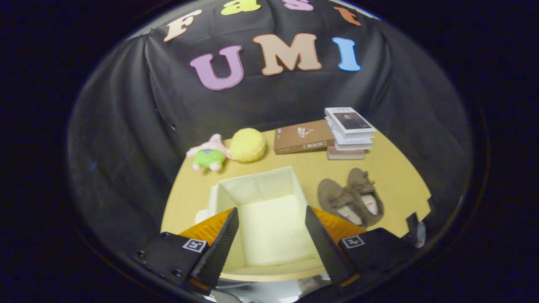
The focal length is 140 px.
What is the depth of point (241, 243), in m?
0.326
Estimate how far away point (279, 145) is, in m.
0.604
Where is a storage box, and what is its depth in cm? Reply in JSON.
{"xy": [272, 253], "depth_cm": 29.2}
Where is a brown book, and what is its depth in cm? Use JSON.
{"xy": [308, 136], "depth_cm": 59.4}
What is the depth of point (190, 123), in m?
0.781
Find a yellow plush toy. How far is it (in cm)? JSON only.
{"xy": [247, 145], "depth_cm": 56.7}
